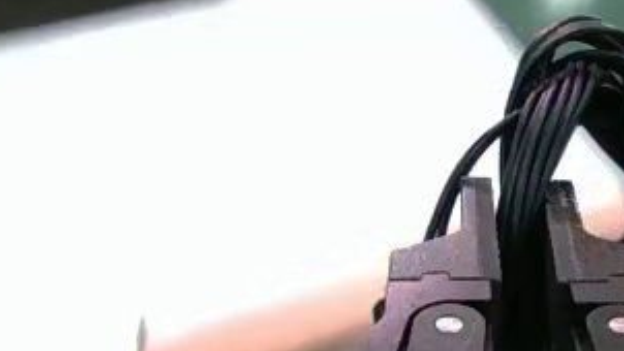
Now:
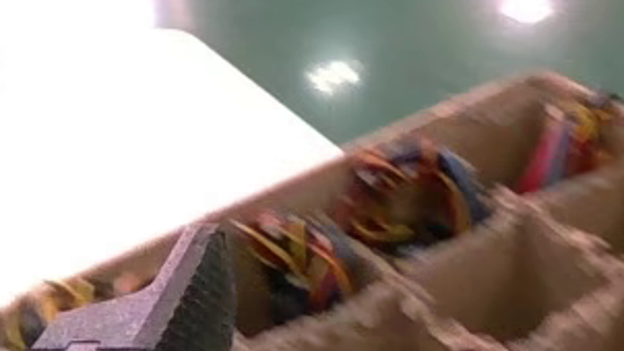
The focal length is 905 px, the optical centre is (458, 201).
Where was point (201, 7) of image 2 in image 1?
out of view
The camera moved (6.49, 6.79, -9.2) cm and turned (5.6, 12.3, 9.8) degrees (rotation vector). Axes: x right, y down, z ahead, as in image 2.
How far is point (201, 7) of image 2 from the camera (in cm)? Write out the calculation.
Match in image 1: out of view, so can't triangulate
Depth ≈ 258.8 cm
